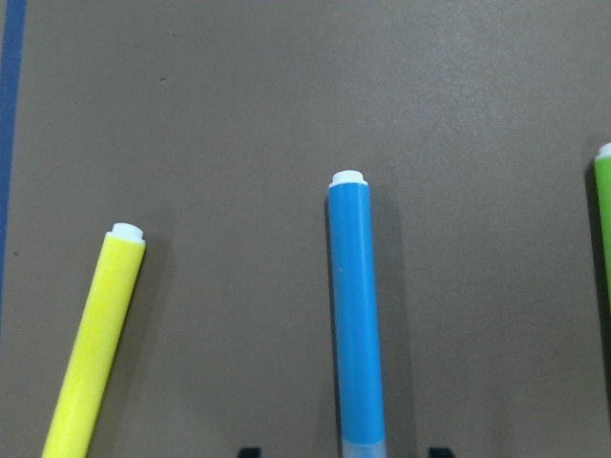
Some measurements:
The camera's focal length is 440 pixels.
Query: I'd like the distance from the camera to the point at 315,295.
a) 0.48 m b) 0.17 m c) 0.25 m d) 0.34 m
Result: b) 0.17 m
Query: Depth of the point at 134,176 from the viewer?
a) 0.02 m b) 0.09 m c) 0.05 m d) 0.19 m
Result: d) 0.19 m
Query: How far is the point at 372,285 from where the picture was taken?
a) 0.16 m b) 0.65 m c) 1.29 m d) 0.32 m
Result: a) 0.16 m
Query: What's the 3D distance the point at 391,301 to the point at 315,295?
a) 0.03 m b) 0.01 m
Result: a) 0.03 m
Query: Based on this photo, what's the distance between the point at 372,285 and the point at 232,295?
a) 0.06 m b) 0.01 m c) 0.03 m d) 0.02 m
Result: a) 0.06 m
